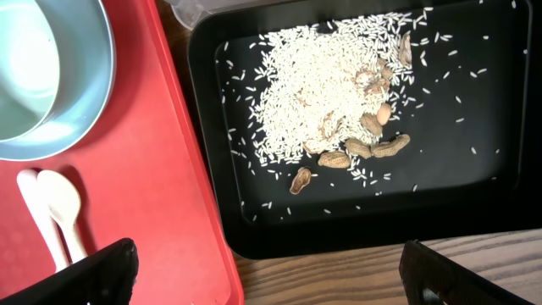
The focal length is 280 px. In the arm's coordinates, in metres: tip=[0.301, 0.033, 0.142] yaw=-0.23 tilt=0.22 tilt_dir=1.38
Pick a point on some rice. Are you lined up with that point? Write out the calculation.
Rice: at (313, 93)
Where the gripper would land: (271, 156)
Error right in the picture ≈ 0.034 m
Error up in the picture ≈ 0.054 m
Picture right, in the arm's axes = (cos(yaw), sin(yaw)) = (cos(-0.23), sin(-0.23)) = (0.974, -0.228)
Picture up, in the arm's axes = (-sin(yaw), cos(yaw)) = (0.228, 0.974)
Move = error right × picture right + error up × picture up = 0.034 × (0.974, -0.228) + 0.054 × (0.228, 0.974) = (0.045, 0.045) m
Goal = tip + move = (0.301, 0.033) + (0.045, 0.045) = (0.346, 0.078) m
Distance to move = √(0.045² + 0.045²) = 0.064 m
Lined up (within 0.02 m)? 0.064 ≥ 0.02, so no
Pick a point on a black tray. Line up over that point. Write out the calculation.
Black tray: at (490, 169)
Where the gripper would land: (271, 156)
Error right in the picture ≈ 0.190 m
Error up in the picture ≈ -0.011 m
Picture right, in the arm's axes = (cos(yaw), sin(yaw)) = (cos(-0.23), sin(-0.23)) = (0.974, -0.228)
Picture up, in the arm's axes = (-sin(yaw), cos(yaw)) = (0.228, 0.974)
Move = error right × picture right + error up × picture up = 0.190 × (0.974, -0.228) + (-0.011) × (0.228, 0.974) = (0.183, -0.054) m
Goal = tip + move = (0.301, 0.033) + (0.183, -0.054) = (0.484, -0.021) m
Distance to move = √(0.183² + (-0.054)²) = 0.191 m
Lined up before the move (within 0.02 m)? 0.191 ≥ 0.02, so no
